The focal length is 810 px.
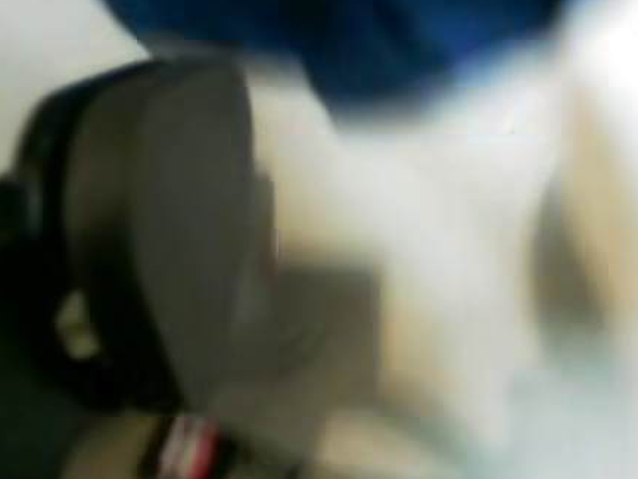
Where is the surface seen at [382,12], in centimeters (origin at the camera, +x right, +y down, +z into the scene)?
(1.5, -5.4, 18.9)

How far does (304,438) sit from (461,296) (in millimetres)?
55

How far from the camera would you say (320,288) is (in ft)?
0.68

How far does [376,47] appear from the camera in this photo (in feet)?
0.63

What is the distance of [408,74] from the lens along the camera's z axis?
19.2 cm

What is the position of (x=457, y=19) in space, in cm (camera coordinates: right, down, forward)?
(3.3, -5.2, 18.6)

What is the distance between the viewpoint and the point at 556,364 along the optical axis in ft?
0.65

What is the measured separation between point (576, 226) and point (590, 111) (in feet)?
0.09

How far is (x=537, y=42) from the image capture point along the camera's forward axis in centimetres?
18.5

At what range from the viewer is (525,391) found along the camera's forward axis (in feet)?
0.66

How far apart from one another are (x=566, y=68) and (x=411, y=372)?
0.09 meters

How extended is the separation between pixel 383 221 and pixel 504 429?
6.1 centimetres

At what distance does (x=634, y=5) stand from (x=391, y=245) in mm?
82

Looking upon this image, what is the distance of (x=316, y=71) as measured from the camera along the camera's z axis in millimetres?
196

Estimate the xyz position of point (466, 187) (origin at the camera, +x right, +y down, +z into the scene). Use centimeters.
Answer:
(3.6, -1.3, 19.3)

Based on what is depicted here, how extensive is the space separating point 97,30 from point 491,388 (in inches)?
5.14

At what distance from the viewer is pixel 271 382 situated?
0.700ft

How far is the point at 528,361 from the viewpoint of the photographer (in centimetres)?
19.9
